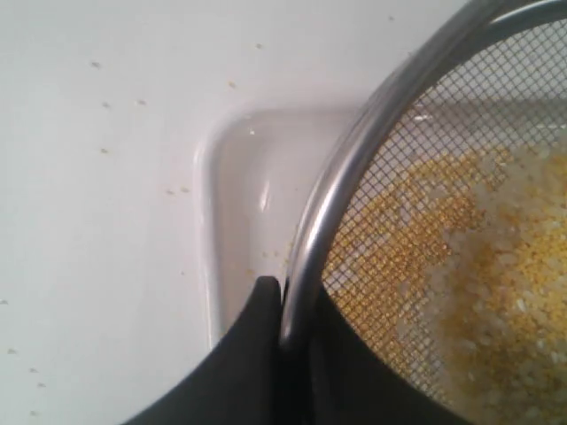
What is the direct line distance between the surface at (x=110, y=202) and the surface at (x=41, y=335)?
That's roughly 5.9 cm.
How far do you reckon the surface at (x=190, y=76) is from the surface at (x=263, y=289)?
Somewhere around 10.4 cm.
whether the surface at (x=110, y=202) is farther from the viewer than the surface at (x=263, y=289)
Yes
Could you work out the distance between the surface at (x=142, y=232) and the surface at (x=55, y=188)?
3.6 cm
